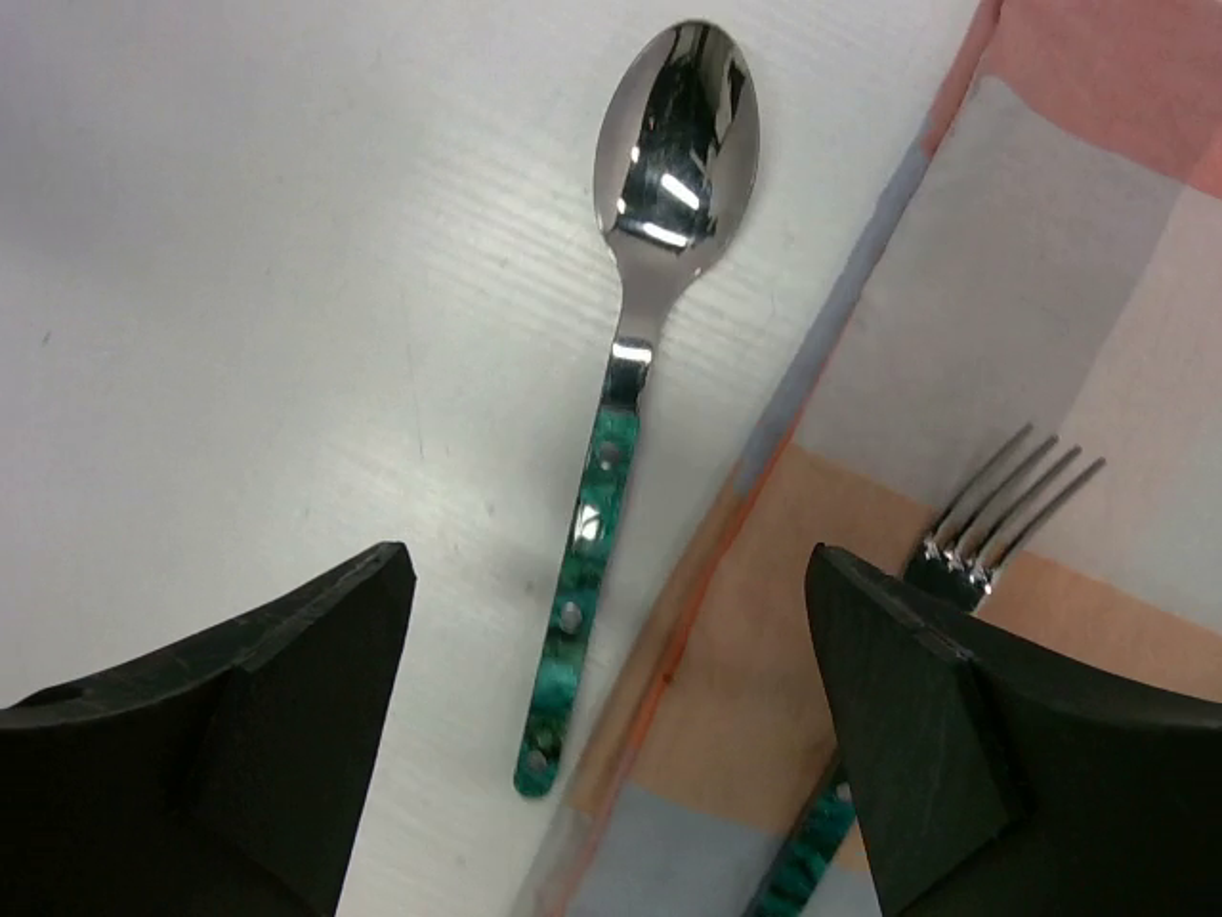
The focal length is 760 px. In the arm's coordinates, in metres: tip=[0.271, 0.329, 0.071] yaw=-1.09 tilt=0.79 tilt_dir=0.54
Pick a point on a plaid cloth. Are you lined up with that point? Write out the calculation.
Plaid cloth: at (1033, 277)
Going straight down, the gripper lands at: (621, 518)
Offset right in the picture ≈ 0.111 m
Offset up in the picture ≈ 0.064 m
Picture right, in the arm's axes = (cos(yaw), sin(yaw)) = (cos(-1.09), sin(-1.09)) = (0.462, -0.887)
Picture up, in the arm's axes = (-sin(yaw), cos(yaw)) = (0.887, 0.462)
Move = offset right × picture right + offset up × picture up = 0.111 × (0.462, -0.887) + 0.064 × (0.887, 0.462) = (0.108, -0.069) m
Goal = tip + move = (0.271, 0.329) + (0.108, -0.069) = (0.379, 0.260) m
Length of the move = √(0.108² + (-0.069)²) = 0.128 m
Lined up (within 0.02 m)? 0.128 ≥ 0.02, so no
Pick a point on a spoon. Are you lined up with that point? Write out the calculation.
Spoon: at (676, 153)
Going straight down, the gripper lands at: (621, 518)
Offset right in the picture ≈ 0.016 m
Offset up in the picture ≈ 0.093 m
Picture right, in the arm's axes = (cos(yaw), sin(yaw)) = (cos(-1.09), sin(-1.09)) = (0.462, -0.887)
Picture up, in the arm's axes = (-sin(yaw), cos(yaw)) = (0.887, 0.462)
Move = offset right × picture right + offset up × picture up = 0.016 × (0.462, -0.887) + 0.093 × (0.887, 0.462) = (0.090, 0.029) m
Goal = tip + move = (0.271, 0.329) + (0.090, 0.029) = (0.361, 0.358) m
Length of the move = √(0.090² + 0.029²) = 0.095 m
Lined up (within 0.02 m)? 0.095 ≥ 0.02, so no
